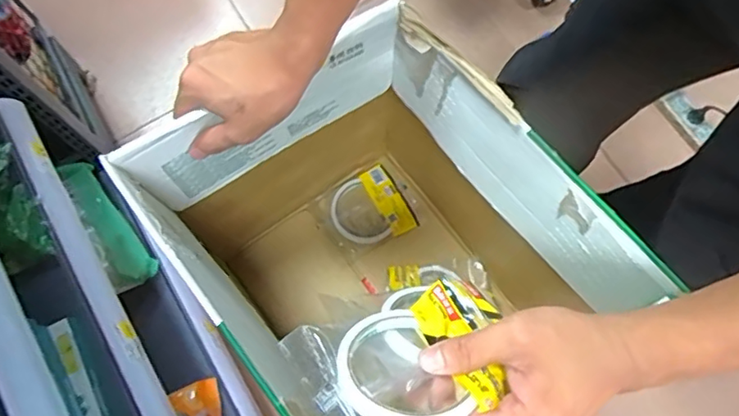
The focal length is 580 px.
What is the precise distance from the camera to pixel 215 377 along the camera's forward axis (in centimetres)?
98.6

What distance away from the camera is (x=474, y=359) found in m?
0.35

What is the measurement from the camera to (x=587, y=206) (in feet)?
1.46

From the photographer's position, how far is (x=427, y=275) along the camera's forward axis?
749mm

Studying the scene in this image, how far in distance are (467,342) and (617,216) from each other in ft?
0.55

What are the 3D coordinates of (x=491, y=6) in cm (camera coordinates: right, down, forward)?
(31.7, -52.2, 148.9)

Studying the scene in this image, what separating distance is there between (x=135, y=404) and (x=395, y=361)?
498 mm

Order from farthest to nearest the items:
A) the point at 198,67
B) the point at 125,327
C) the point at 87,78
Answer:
the point at 87,78, the point at 125,327, the point at 198,67

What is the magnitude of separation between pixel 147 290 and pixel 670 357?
3.039ft

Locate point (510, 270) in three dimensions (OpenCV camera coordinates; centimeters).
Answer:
(18.1, 8.0, 73.7)

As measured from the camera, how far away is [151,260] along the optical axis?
1.03m

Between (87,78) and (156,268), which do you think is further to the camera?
(87,78)

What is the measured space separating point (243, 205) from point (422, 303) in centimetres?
33.8

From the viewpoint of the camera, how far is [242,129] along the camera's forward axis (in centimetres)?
45.2

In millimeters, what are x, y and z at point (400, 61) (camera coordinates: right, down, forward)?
(30, -142, 555)

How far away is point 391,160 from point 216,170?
12.70 inches

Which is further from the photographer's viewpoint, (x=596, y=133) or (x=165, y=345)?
(x=165, y=345)

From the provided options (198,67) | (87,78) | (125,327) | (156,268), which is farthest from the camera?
(87,78)

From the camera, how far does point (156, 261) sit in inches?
40.63

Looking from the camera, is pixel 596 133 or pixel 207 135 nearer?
pixel 207 135

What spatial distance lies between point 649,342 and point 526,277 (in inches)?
15.18

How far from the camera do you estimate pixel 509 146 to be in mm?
478

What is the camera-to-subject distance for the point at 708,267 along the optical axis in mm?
674
